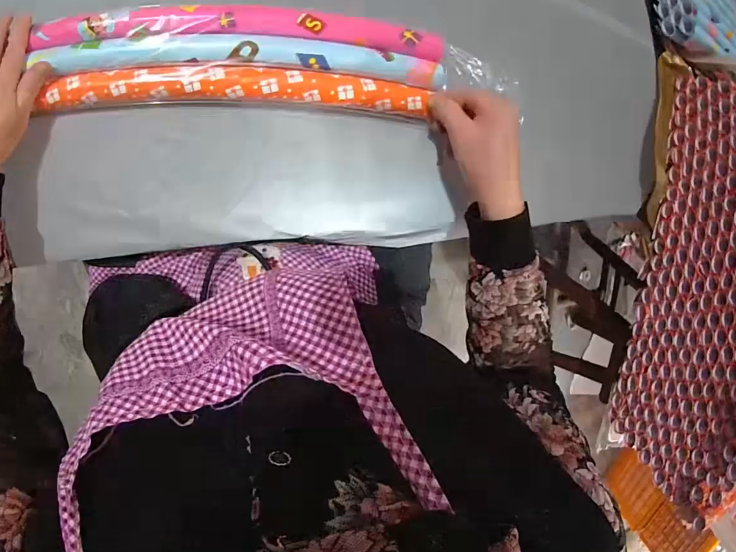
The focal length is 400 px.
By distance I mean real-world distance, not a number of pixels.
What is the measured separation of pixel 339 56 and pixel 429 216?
0.20m

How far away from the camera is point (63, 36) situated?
21.3 cm

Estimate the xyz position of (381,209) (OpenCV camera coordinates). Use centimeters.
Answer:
(1.5, -6.8, 40.5)

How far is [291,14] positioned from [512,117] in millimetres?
206

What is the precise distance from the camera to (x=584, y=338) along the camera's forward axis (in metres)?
1.20

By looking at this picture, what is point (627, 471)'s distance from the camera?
139.7cm

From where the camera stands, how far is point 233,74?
282 mm

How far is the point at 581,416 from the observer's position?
1512 mm

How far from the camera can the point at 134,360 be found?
21.6 cm

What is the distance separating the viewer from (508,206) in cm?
31.6

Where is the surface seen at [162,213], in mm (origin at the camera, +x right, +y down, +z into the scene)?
(-191, -61, 333)

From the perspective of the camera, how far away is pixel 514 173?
1.028 feet

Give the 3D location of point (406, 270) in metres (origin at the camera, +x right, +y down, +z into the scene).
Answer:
(0.049, -0.008, 0.510)

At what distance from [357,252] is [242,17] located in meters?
0.27

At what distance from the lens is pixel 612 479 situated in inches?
56.93
